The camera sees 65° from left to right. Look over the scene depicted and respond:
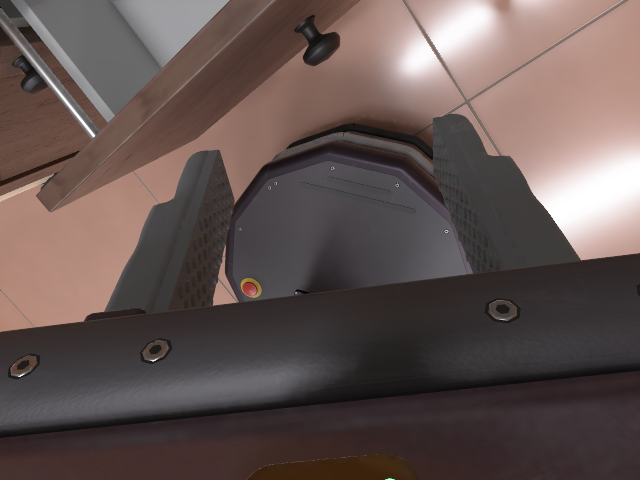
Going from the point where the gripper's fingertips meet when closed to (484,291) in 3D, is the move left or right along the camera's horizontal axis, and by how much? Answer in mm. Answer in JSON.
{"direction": "right", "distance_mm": 21}

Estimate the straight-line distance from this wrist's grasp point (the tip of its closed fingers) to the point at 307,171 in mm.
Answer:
741

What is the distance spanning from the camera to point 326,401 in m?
0.065

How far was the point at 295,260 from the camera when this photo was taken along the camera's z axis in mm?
986

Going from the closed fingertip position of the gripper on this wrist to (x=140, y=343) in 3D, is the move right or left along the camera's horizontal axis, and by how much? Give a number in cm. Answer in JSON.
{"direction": "left", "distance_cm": 3.0}

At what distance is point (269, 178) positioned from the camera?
0.927m

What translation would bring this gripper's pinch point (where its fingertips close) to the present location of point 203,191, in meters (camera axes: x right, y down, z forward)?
(-0.035, 0.012, -0.024)

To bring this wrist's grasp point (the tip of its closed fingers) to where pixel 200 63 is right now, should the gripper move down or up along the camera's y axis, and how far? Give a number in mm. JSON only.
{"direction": "up", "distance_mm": 84}

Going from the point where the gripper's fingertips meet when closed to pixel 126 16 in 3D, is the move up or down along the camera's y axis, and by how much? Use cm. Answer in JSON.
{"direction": "up", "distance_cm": 21.1}

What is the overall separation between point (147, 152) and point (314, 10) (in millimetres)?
195

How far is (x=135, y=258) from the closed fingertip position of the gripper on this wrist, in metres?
0.071

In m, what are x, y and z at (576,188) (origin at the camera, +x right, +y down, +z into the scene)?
(0.518, -0.104, 1.018)

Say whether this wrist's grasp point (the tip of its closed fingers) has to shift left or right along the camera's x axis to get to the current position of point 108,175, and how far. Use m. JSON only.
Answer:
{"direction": "left", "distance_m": 0.184}

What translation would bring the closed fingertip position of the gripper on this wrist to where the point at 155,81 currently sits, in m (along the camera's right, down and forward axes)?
(-0.110, -0.078, 0.167)

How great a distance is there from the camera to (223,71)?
36.1 centimetres

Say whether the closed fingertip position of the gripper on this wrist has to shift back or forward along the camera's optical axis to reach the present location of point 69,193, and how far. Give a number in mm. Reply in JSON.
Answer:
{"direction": "forward", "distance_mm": 232}

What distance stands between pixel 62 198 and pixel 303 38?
0.251 metres

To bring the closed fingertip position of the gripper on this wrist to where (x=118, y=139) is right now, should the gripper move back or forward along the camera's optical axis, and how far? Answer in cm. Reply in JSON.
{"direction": "forward", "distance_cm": 19.6}

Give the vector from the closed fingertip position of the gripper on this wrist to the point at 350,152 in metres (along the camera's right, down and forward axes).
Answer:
(0.050, -0.125, 0.701)

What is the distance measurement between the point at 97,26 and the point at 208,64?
25.4 cm
